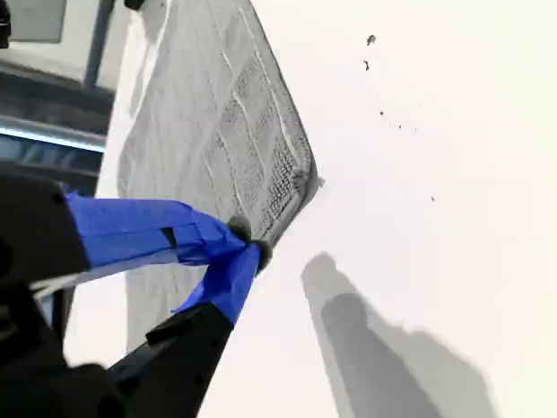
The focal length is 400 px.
Compute the depth of the point at (496, 42) in camera coordinates.
A. 10 centimetres
B. 19 centimetres
Answer: A
More than 20 centimetres between the camera and the point at (331, 274)?
A. No
B. Yes
Answer: A
Give the depth of the point at (383, 299) relative to the camera.
A. 3 centimetres
B. 24 centimetres
C. 12 centimetres
D. 6 centimetres
Answer: C
Could you estimate how far the point at (362, 273) is from the camera?
A. 8 centimetres
B. 3 centimetres
C. 13 centimetres
D. 5 centimetres
Answer: C
Can you tell how far the point at (300, 271) is from the camera?
A. 2 centimetres
B. 7 centimetres
C. 15 centimetres
D. 4 centimetres
Answer: C
How much is the distance from the point at (458, 395) to the point at (300, 271)?
A. 2 centimetres
B. 7 centimetres
C. 5 centimetres
D. 3 centimetres
Answer: B
